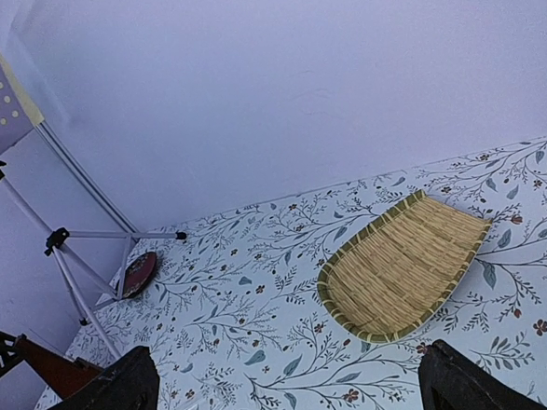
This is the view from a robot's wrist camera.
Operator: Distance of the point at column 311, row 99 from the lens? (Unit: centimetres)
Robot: approximately 49.6 cm
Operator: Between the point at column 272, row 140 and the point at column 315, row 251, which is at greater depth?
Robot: the point at column 272, row 140
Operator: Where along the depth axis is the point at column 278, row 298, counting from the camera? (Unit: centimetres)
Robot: approximately 46.1 cm
